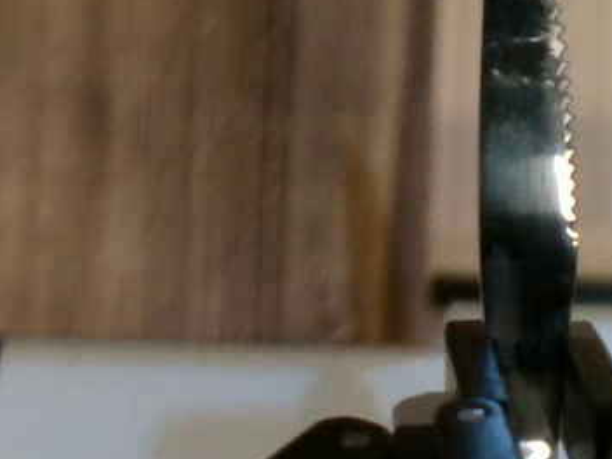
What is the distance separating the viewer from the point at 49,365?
0.530m

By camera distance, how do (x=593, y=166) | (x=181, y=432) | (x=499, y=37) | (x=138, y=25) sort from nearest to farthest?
1. (x=499, y=37)
2. (x=138, y=25)
3. (x=593, y=166)
4. (x=181, y=432)

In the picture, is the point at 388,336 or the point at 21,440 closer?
the point at 388,336

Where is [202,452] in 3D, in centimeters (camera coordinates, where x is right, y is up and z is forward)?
(-4.9, -10.7, 50.7)

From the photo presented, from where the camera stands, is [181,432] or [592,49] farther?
[181,432]

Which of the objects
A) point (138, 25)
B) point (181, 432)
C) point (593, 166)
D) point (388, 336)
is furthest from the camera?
point (181, 432)

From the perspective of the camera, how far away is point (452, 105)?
1.536 feet

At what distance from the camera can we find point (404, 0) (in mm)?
369

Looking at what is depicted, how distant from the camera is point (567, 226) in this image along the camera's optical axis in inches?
6.25

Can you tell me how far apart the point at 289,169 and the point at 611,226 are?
0.158m

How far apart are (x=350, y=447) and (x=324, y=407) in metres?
0.368

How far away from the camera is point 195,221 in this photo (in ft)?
1.233

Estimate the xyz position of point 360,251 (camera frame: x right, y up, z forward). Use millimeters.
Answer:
(19, -8, 361)

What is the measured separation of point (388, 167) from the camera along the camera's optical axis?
0.363 m

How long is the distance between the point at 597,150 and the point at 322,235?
0.157 metres

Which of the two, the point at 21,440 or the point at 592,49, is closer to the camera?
the point at 592,49

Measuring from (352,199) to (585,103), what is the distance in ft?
0.499

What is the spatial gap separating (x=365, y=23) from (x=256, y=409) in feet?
0.697

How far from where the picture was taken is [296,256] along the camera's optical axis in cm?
36.6

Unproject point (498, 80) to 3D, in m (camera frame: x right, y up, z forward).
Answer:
(0.029, 0.022, 0.156)

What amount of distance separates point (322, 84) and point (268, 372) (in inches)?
7.17

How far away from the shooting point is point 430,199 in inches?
14.18

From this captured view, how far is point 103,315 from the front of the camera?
378mm
